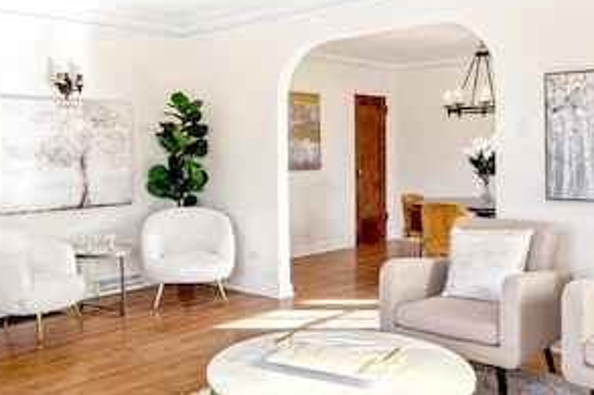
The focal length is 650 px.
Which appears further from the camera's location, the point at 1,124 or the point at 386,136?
the point at 386,136

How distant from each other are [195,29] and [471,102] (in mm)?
4125

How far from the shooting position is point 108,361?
4.03m

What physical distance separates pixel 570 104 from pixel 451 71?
200 inches

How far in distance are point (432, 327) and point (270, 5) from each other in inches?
125

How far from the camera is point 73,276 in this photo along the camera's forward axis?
15.2 feet

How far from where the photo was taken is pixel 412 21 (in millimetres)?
4663

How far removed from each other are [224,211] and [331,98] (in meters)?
2.92

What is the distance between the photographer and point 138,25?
5827 mm

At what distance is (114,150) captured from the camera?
5.70 meters

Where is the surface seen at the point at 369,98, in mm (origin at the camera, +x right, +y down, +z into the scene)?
(1006, -1406, 9051)

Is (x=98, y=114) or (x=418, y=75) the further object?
(x=418, y=75)

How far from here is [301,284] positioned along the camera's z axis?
250 inches

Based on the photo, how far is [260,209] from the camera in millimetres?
5821

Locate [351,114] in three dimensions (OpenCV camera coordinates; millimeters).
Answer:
(726, -1140, 8750)

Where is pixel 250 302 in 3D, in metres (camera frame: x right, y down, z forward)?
(-0.40, 0.88, 5.55)

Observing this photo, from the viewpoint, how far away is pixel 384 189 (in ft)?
30.9

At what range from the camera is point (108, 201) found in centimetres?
568

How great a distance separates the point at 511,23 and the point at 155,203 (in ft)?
11.7

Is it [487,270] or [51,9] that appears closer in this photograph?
[487,270]

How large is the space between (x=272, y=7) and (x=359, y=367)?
375 centimetres

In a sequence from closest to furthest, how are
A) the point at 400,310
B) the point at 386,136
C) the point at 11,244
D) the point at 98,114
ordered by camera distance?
the point at 400,310
the point at 11,244
the point at 98,114
the point at 386,136

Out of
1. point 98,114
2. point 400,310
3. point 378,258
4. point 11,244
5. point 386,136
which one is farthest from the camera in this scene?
point 386,136
